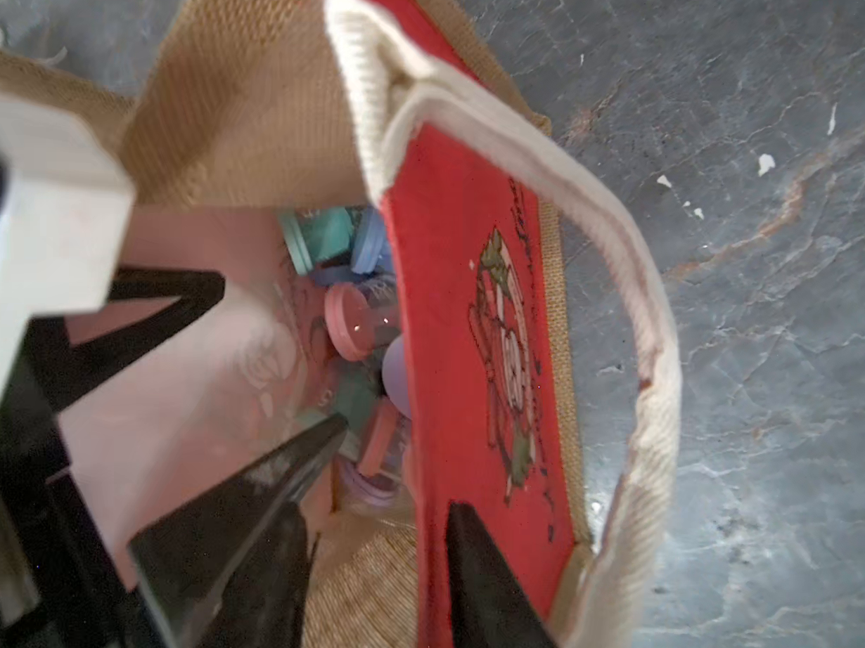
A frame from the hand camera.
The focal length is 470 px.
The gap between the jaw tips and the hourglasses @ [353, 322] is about 17 cm.
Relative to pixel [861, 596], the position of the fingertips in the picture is higher.
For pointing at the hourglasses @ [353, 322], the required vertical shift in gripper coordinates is down.
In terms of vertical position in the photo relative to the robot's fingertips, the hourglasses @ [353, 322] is further up.
